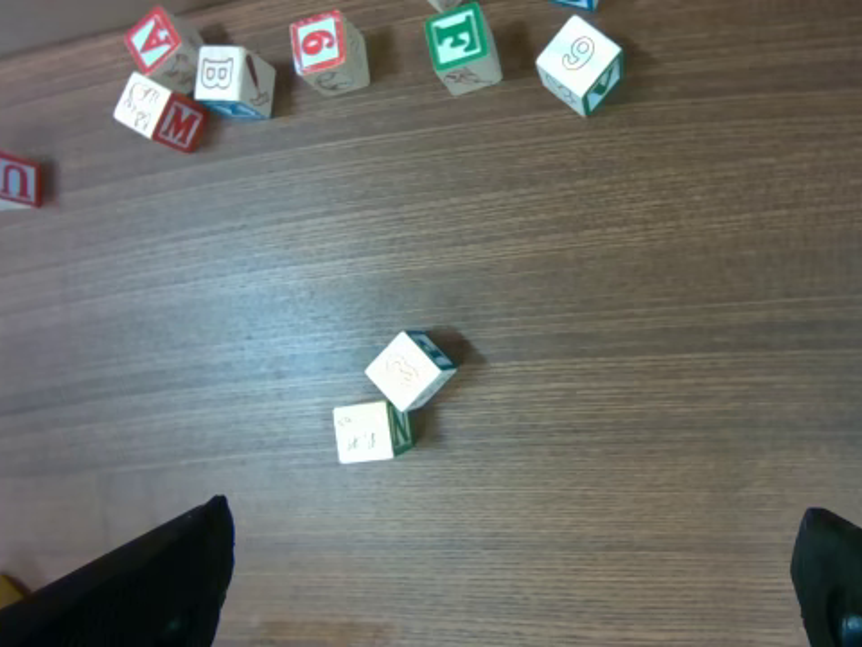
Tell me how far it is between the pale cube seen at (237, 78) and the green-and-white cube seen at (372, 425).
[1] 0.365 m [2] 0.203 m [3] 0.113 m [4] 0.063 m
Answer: 2
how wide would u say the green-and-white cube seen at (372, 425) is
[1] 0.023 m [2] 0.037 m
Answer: 2
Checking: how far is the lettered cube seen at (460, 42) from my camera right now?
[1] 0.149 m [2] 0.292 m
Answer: 2
